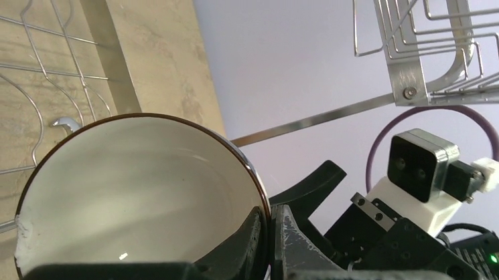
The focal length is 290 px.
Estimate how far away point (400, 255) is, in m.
0.179
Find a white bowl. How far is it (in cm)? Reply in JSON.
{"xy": [145, 189], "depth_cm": 14.9}
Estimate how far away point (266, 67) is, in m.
0.735
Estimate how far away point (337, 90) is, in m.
0.709
